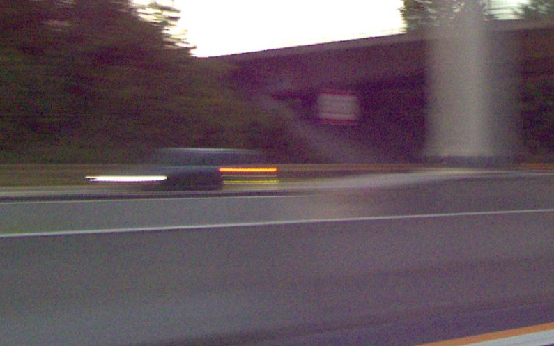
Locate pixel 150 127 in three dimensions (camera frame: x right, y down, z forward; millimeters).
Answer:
(-6340, -2231, 35678)

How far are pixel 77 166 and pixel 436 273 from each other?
23.6 meters

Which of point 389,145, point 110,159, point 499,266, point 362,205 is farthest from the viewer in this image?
point 389,145

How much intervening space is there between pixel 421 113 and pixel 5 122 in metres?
26.0

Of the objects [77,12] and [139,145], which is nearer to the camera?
[139,145]

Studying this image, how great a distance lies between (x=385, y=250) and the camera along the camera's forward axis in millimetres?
5881

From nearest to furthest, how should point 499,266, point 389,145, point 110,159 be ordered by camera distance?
point 499,266 < point 110,159 < point 389,145

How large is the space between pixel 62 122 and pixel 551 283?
29687mm

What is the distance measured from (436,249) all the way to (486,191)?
2352 mm

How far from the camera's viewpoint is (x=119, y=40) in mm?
35473

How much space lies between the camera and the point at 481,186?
26.7ft

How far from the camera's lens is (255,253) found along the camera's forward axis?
5.38m

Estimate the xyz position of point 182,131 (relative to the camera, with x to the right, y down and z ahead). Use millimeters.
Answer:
(-4769, -2089, 36065)

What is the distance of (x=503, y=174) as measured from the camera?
336 inches

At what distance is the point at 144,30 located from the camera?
35907 millimetres

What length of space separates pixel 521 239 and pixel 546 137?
43.7 meters

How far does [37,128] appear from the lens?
111ft

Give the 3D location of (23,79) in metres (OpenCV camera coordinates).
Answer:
(-11.67, -4.22, 33.21)

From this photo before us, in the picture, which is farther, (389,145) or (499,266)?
(389,145)

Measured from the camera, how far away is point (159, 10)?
3868cm

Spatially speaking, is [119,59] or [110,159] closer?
[110,159]

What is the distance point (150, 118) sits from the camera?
3532 centimetres

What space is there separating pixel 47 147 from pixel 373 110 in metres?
22.0
